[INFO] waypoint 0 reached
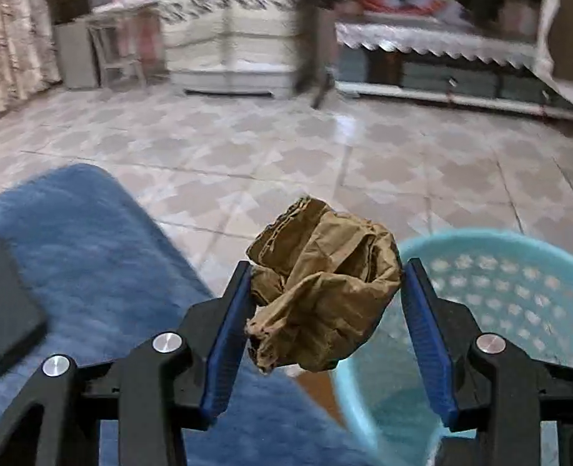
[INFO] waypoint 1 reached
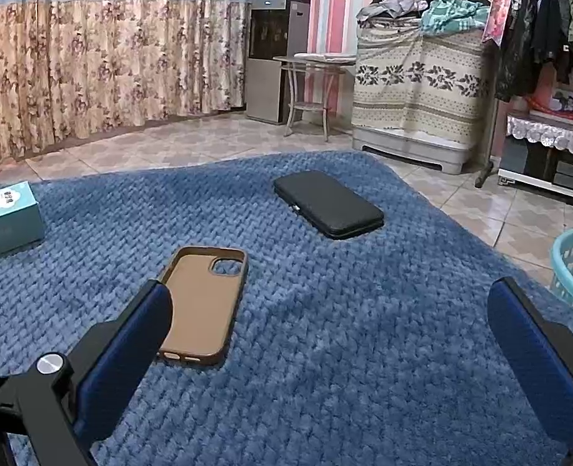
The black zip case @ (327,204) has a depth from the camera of 48 cm.
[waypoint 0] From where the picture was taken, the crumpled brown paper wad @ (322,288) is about 10 cm away.
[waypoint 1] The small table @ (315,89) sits 279 cm from the camera.
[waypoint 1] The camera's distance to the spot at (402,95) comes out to 205 cm.
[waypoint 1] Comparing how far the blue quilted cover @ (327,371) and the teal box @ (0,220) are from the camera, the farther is the teal box.
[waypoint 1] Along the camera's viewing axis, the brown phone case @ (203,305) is 32 cm out.
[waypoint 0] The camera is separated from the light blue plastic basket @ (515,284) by 32 cm.
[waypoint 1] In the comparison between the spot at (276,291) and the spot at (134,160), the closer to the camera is the spot at (276,291).
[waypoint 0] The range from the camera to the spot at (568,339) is 28 cm.
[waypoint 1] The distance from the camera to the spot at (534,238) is 141 cm.
